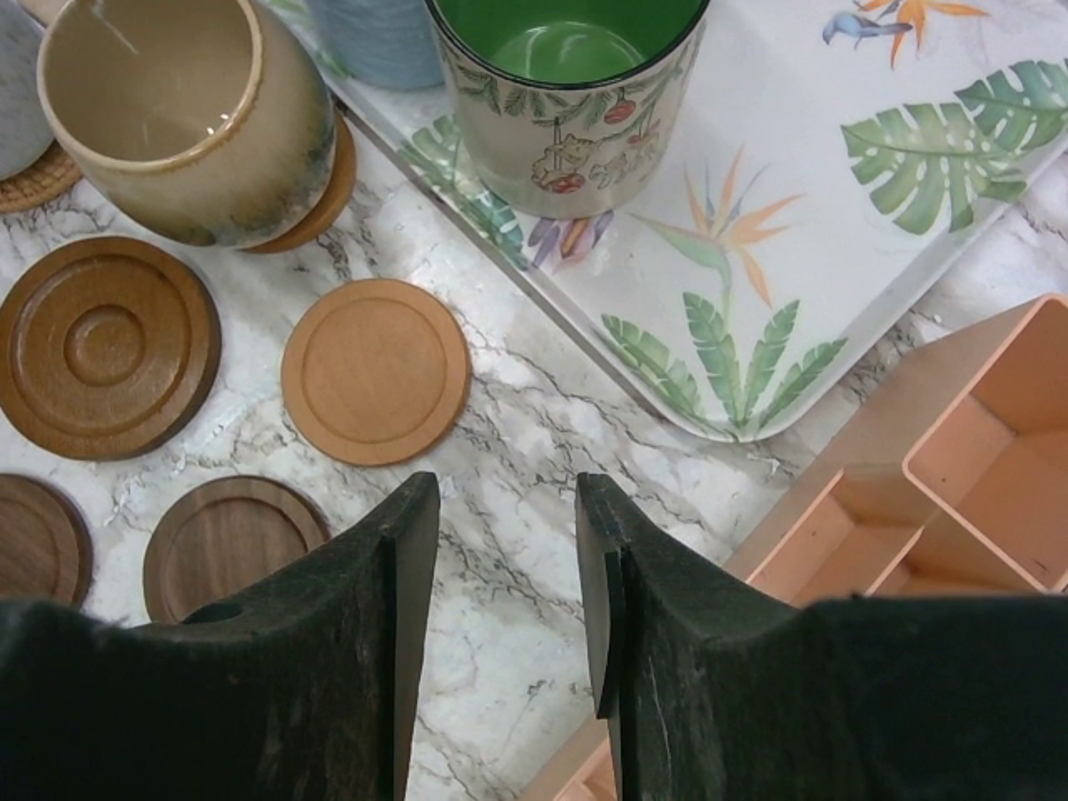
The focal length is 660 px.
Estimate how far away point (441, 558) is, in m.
0.304
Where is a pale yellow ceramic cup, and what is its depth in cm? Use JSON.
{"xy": [191, 107], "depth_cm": 29.6}
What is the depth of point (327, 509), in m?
0.309
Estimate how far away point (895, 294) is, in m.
0.304
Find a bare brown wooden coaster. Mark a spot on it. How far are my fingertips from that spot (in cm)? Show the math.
Where the fingertips would meet: at (507, 484), depth ≈ 14.9 cm
Bare brown wooden coaster: at (109, 324), depth ≈ 31.7 cm
Forward = object depth - fingertip depth = 31.7 - 14.9 = 16.8 cm
Right of the fingertips ≈ -20.2 cm
Down from the fingertips ≈ -5.7 cm
Straight-line distance = sqrt(forward^2 + right^2 + down^2) = sqrt(16.8^2 + (-20.2)^2 + (-5.7)^2) = 26.9 cm
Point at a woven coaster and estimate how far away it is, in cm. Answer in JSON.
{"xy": [54, 174], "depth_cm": 32.7}
